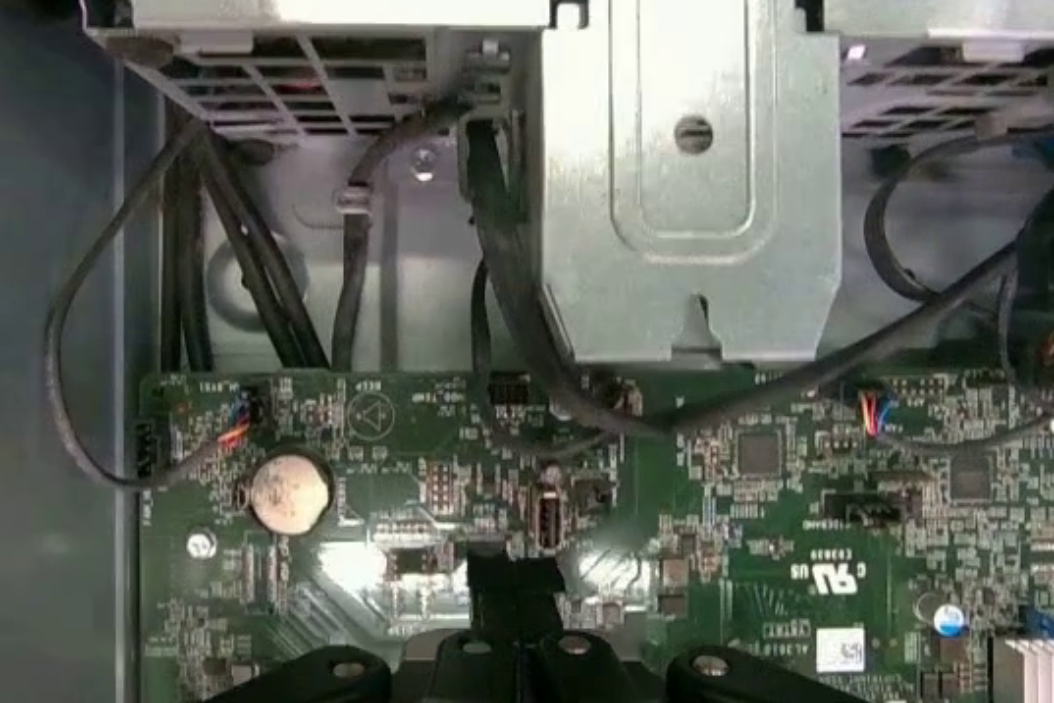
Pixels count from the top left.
<question>Set the gripper width for the coin battery at (289, 489): how wide is it?</question>
<answer>2.2 centimeters.</answer>
<question>Of the two, the metal drive cage at (684, 107) and the coin battery at (289, 489), which one is farther back?</question>
<answer>The coin battery.</answer>
